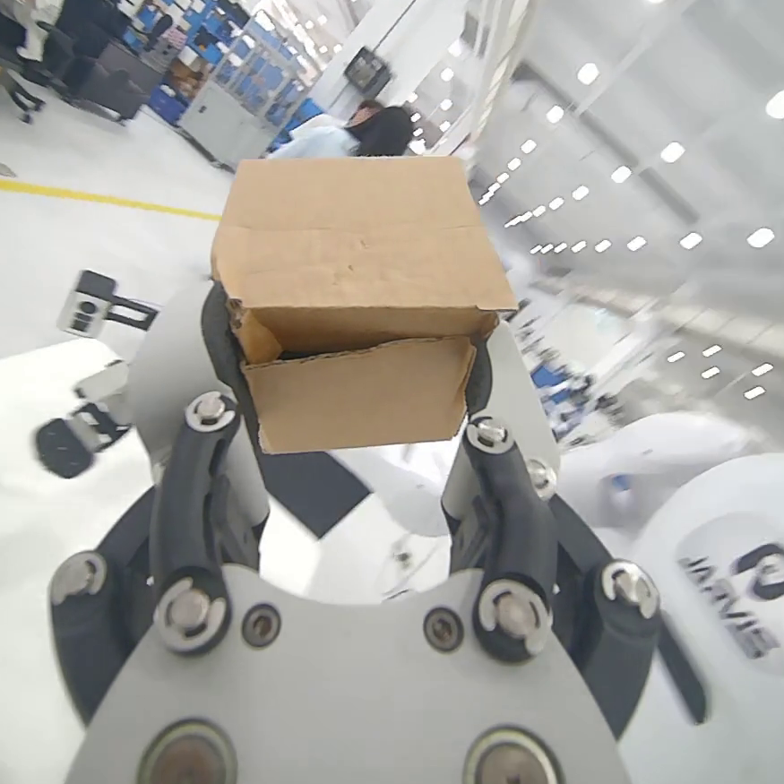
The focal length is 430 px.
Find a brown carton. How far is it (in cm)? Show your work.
Location: (359, 274)
Endpoints: (231, 309), (510, 288)
Apparent size = √((510 − 231)² + (309 − 288)²) = 280 px
True size ≈ 7.1 cm
Depth = focal length × true size / apparent size = 430 × 7.1 / 280 = 10.9 cm
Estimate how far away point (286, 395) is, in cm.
12.4
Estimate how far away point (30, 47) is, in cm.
259.8
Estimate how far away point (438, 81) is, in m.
7.80
